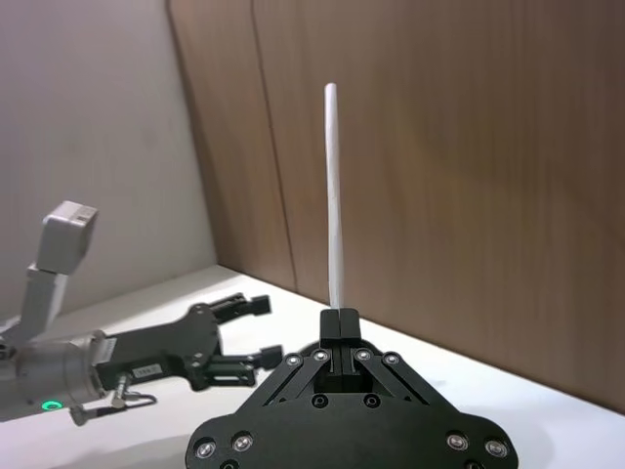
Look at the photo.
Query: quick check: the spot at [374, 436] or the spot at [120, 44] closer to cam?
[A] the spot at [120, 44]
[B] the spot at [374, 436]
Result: [B]
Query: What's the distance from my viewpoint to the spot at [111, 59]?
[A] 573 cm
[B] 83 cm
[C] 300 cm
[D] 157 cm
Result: [B]
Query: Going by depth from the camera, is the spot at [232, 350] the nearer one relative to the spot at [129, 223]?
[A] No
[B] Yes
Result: [B]
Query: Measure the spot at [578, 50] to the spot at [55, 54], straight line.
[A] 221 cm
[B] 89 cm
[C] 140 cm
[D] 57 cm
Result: [B]
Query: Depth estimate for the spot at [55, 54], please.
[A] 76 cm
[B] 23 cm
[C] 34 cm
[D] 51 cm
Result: [A]
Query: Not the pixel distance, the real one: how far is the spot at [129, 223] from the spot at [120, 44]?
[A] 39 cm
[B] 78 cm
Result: [A]
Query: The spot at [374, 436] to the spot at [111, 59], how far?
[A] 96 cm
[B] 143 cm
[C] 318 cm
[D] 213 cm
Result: [A]
